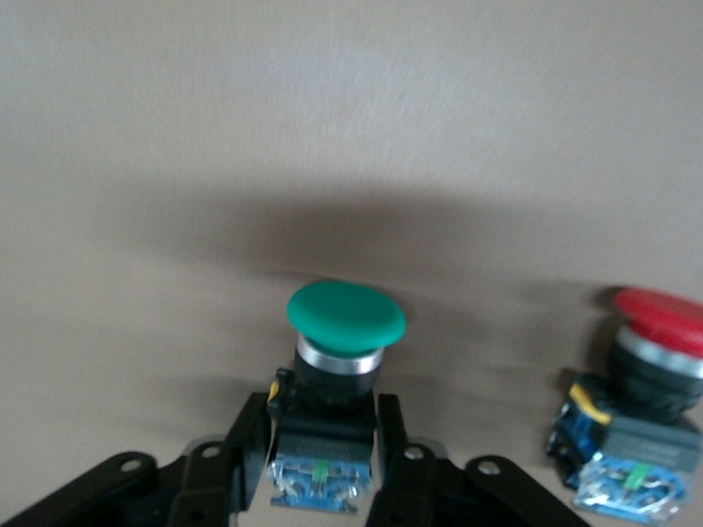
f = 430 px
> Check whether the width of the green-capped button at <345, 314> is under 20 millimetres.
No
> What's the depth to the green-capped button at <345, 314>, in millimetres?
135 millimetres
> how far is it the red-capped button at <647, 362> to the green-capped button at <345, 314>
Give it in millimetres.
102 millimetres
